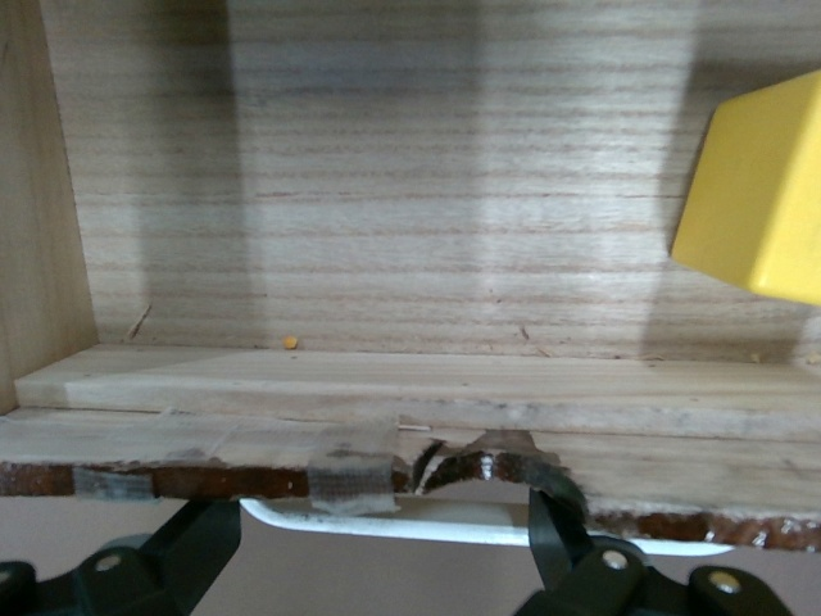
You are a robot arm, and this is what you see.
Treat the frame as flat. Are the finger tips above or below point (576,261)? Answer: below
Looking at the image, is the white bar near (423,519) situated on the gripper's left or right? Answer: right
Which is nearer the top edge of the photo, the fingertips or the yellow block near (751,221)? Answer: the yellow block near (751,221)
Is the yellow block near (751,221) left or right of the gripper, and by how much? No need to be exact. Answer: 9 cm right
